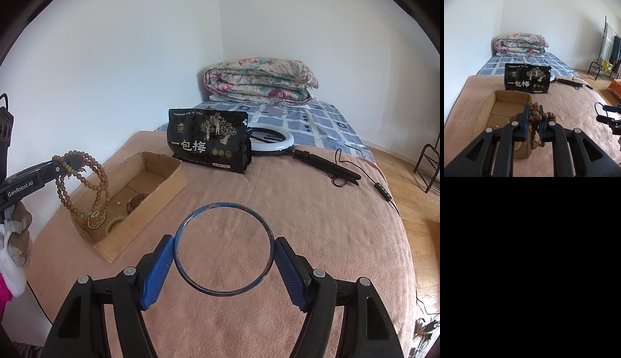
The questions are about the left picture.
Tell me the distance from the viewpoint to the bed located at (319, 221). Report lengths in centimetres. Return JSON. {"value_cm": 28.9}
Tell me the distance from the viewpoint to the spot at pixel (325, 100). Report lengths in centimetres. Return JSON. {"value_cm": 122.0}
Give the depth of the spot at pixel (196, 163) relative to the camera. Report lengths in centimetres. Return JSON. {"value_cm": 48.2}
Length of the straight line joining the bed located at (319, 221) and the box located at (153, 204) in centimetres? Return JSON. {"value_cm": 32.6}
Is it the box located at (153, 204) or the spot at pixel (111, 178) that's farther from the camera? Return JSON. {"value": "spot at pixel (111, 178)"}
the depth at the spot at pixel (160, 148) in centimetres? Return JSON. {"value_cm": 57.9}
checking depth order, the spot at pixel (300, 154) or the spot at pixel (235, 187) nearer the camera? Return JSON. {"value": "spot at pixel (235, 187)"}
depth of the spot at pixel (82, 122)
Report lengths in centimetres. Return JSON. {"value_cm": 43.3}
